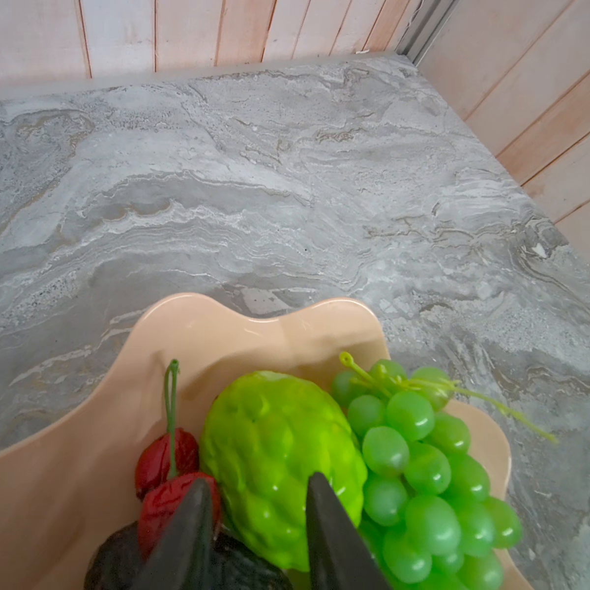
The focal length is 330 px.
Give me the side offset to the bright green knobbly fruit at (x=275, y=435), measured from the fingertips. Answer in centimetres. Positive means left. -0.8
What is the Euclidean distance from the gripper fingertips to the glossy peach-pink scalloped fruit bowl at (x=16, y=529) in centimetres? 8.5
